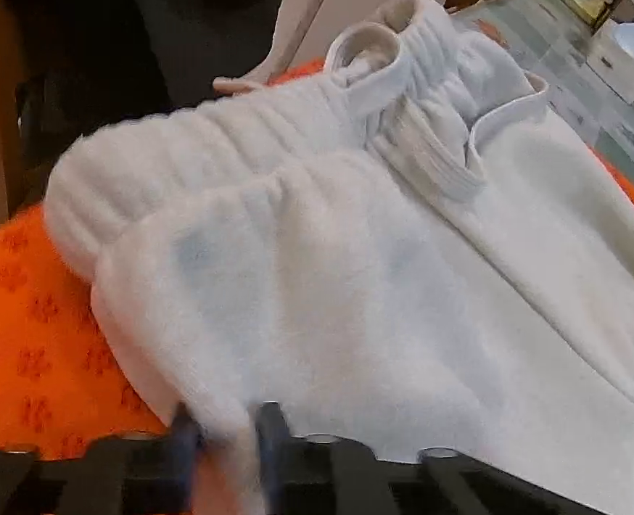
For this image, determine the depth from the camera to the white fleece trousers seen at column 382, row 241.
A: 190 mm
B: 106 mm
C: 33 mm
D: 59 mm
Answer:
A
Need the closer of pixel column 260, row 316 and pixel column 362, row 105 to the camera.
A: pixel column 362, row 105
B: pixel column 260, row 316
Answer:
B
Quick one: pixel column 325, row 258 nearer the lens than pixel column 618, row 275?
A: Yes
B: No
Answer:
A
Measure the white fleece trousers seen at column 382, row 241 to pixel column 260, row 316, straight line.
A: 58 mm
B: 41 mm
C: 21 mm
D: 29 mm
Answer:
A
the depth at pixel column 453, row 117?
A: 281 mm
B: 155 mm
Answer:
A
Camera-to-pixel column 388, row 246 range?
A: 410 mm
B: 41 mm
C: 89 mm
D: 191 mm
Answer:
D
